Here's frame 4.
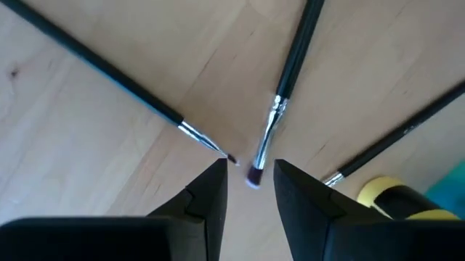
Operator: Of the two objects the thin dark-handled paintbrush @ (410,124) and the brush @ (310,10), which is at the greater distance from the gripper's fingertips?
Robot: the thin dark-handled paintbrush
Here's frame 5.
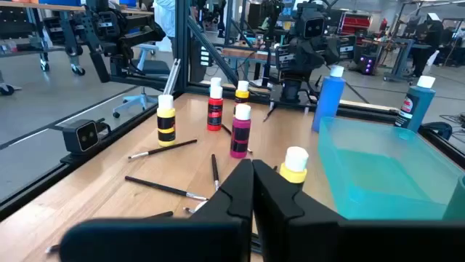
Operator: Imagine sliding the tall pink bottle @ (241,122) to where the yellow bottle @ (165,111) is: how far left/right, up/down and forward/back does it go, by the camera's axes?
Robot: left by 0.140 m, then up by 0.020 m, then forward by 0.011 m
